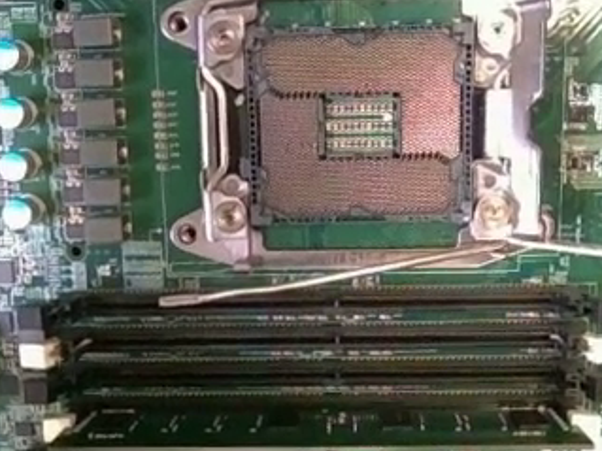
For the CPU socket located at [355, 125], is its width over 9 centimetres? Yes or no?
no
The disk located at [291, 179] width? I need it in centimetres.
not in the image
